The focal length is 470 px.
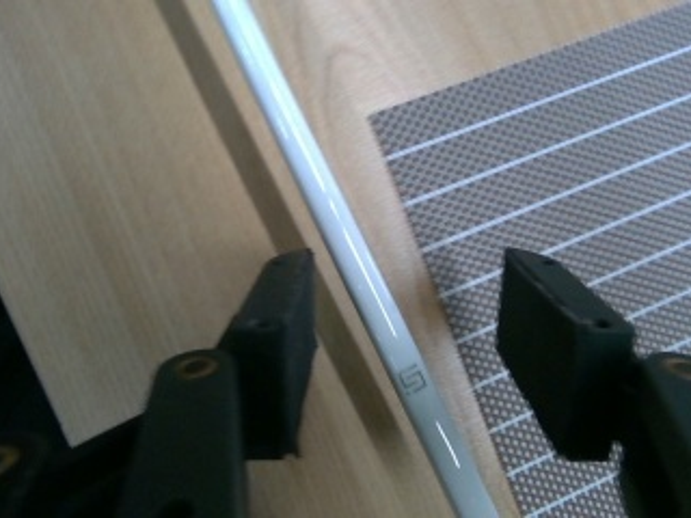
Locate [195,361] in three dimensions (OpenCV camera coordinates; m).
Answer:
(-0.021, 0.015, 0.068)

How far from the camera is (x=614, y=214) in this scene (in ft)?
0.41

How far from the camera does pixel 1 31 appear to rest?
0.12m

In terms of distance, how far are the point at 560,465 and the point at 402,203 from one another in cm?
8.2

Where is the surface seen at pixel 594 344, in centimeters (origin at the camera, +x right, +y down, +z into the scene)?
(3.6, 1.2, 6.6)

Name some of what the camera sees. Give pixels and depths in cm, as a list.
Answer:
- stick (342, 232): 8.5 cm

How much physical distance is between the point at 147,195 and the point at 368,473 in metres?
0.09

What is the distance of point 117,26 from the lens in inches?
4.62

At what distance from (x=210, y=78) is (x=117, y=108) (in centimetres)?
2.4

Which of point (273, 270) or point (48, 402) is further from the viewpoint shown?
point (48, 402)

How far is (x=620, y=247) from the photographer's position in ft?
0.41

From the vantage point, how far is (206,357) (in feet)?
0.23

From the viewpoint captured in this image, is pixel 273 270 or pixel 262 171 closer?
pixel 273 270

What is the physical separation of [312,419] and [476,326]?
4.8 centimetres

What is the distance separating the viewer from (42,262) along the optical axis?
0.377 feet

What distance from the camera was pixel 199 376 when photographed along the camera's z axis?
6.5 centimetres

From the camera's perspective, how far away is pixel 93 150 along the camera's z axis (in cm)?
11.6
